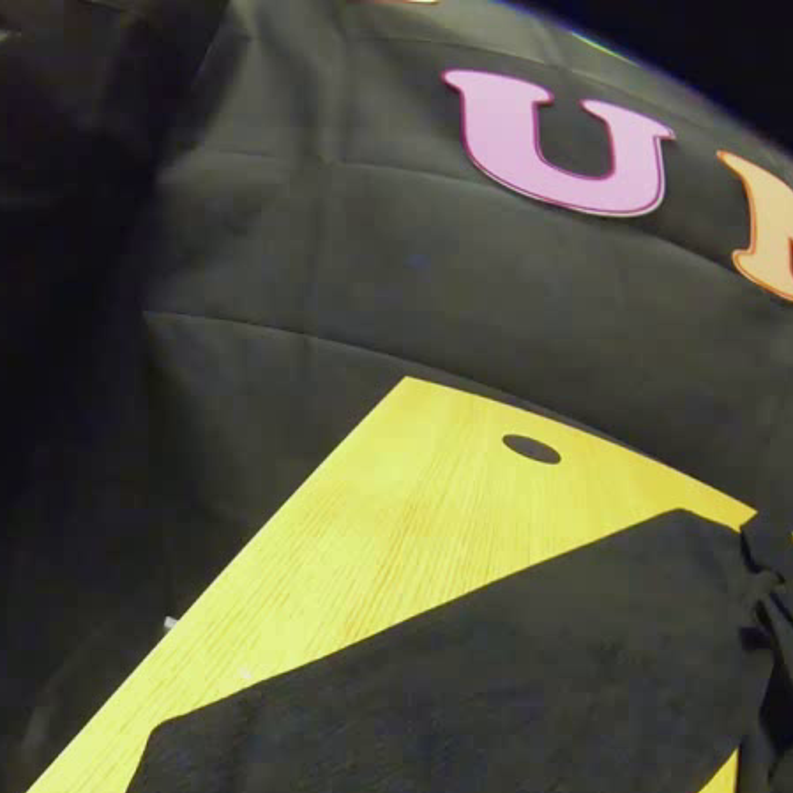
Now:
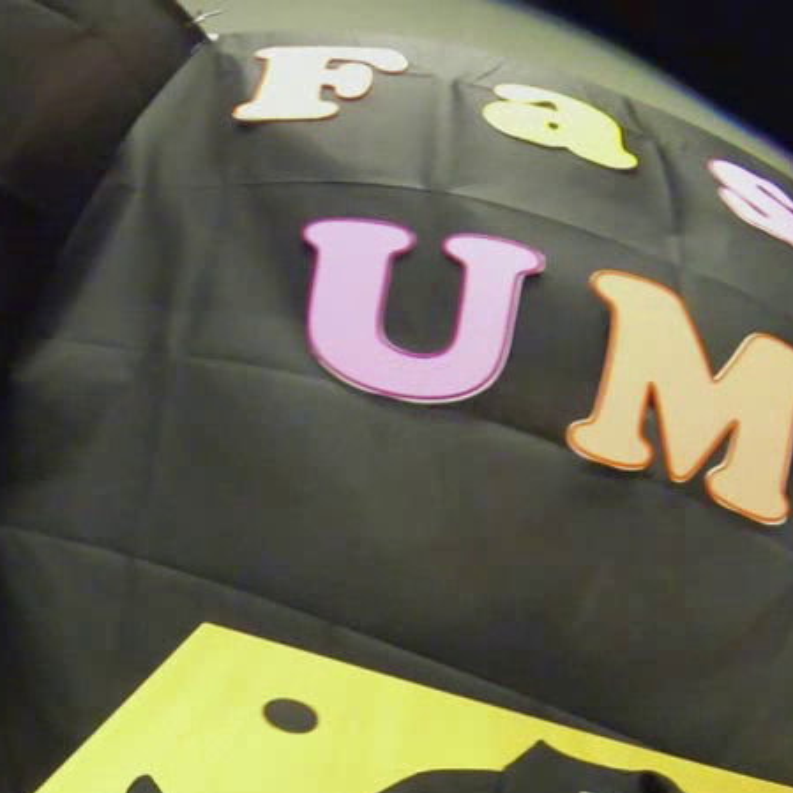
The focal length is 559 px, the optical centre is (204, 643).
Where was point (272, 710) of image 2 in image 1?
[512, 442]
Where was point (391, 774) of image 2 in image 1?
[646, 508]
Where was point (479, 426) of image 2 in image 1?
[648, 239]
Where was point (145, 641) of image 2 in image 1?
[324, 415]
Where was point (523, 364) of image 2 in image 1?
[679, 199]
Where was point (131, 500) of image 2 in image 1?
[302, 282]
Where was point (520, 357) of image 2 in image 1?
[675, 193]
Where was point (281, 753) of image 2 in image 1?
[536, 480]
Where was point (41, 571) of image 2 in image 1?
[203, 358]
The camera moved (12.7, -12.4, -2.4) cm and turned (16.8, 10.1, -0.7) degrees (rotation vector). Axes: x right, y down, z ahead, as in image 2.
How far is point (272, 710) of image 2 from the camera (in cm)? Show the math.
Match in image 1: (512, 442)
Lens distortion: too large to triangulate
Depth by eye ~ 49.2 cm
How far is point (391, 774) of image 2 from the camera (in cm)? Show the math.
Match in image 1: (646, 508)
Lens distortion: too large to triangulate
Depth by eye ~ 42.5 cm
